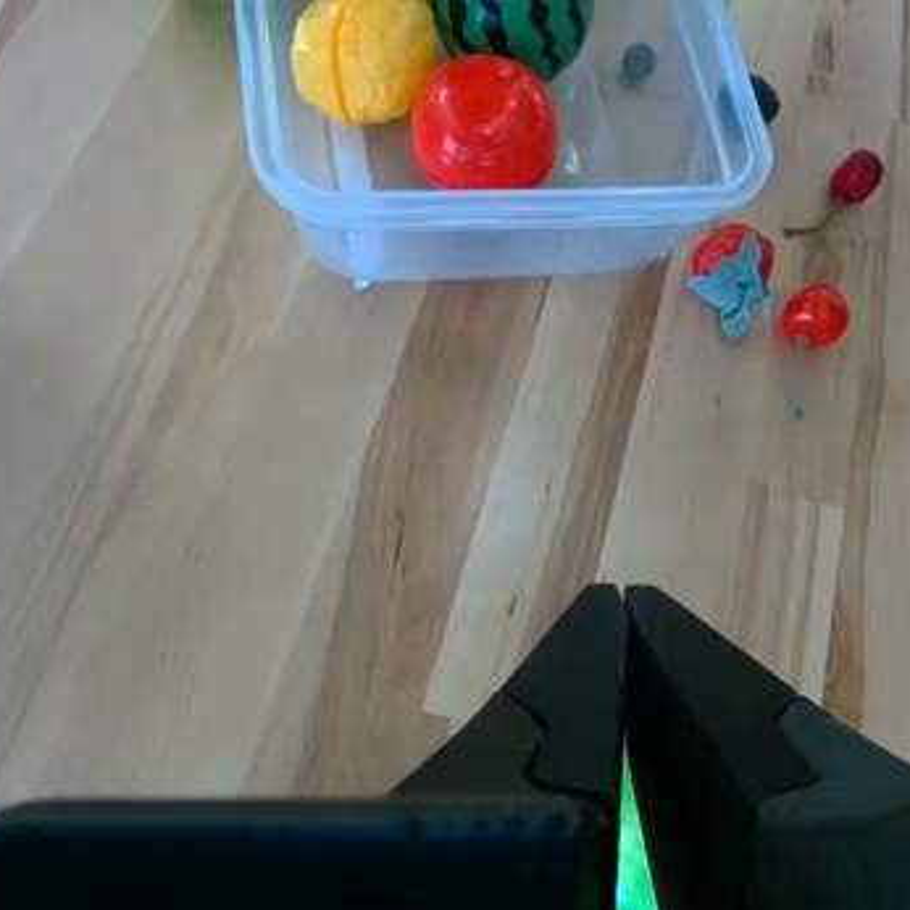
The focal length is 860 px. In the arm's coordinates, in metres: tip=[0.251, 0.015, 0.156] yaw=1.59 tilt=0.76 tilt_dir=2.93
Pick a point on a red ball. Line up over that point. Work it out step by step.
Red ball: pixel (485, 117)
Spot straight below the gripper: (481, 747)
Gap right in the picture: about -0.010 m
Gap up in the picture: about 0.210 m
Picture right, in the arm's axes = (cos(yaw), sin(yaw)) = (cos(1.59), sin(1.59)) = (-0.019, 1.000)
Picture up, in the arm's axes = (-sin(yaw), cos(yaw)) = (-1.000, -0.019)
Move = gap right * picture right + gap up * picture up = -0.010 * (-0.019, 1.000) + 0.210 * (-1.000, -0.019) = (-0.210, -0.014) m
New position = tip + move = (0.251, 0.015) + (-0.210, -0.014) = (0.041, 0.001) m
Distance to move = sqrt((-0.210)^2 + (-0.014)^2) = 0.210 m
Lined up before the move (within 0.02 m)? 0.210 >= 0.02, so no
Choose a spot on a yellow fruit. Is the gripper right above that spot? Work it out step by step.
Yellow fruit: pixel (369, 43)
Spot straight below the gripper: (481, 747)
Gap right in the picture: about -0.052 m
Gap up in the picture: about 0.237 m
Picture right, in the arm's axes = (cos(yaw), sin(yaw)) = (cos(1.59), sin(1.59)) = (-0.019, 1.000)
Picture up, in the arm's axes = (-sin(yaw), cos(yaw)) = (-1.000, -0.019)
Move = gap right * picture right + gap up * picture up = -0.052 * (-0.019, 1.000) + 0.237 * (-1.000, -0.019) = (-0.236, -0.057) m
New position = tip + move = (0.251, 0.015) + (-0.236, -0.057) = (0.015, -0.042) m
Distance to move = sqrt((-0.236)^2 + (-0.057)^2) = 0.243 m
Lined up (within 0.02 m)? 0.243 >= 0.02, so no
